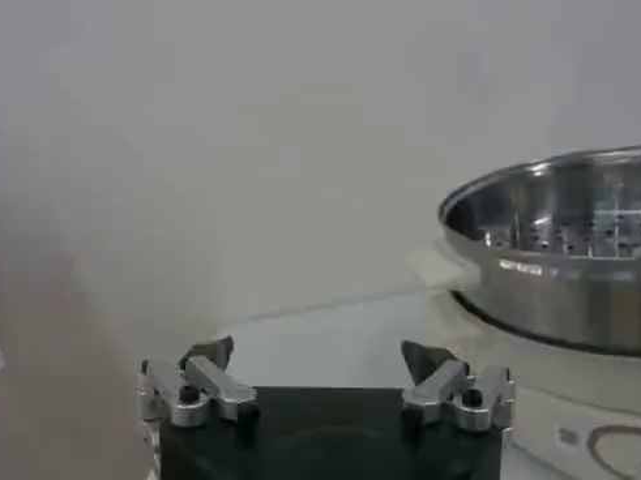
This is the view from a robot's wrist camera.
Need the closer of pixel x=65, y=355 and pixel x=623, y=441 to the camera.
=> pixel x=623, y=441
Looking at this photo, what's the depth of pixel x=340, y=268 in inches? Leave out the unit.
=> 29.4
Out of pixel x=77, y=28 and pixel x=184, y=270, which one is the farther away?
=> pixel x=184, y=270
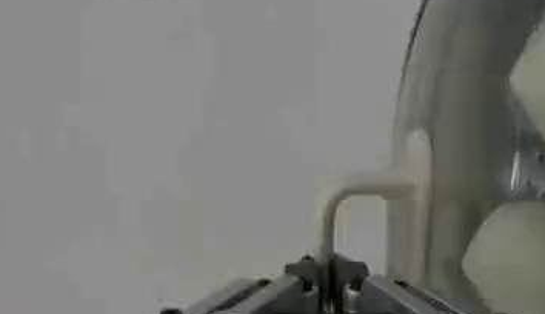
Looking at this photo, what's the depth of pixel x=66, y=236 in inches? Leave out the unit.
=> 19.2
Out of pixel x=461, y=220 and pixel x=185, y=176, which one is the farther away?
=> pixel x=185, y=176
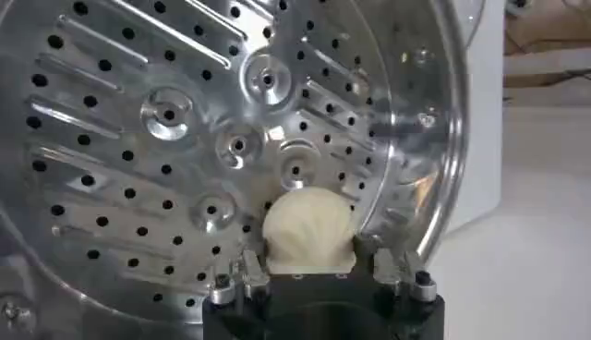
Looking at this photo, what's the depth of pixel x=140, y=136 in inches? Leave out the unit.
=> 7.0
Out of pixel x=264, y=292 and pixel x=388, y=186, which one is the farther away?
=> pixel x=388, y=186
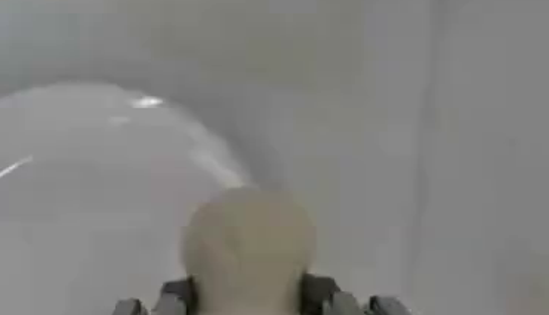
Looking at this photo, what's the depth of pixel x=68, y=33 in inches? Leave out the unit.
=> 13.7
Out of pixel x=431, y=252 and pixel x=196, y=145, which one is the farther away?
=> pixel x=431, y=252
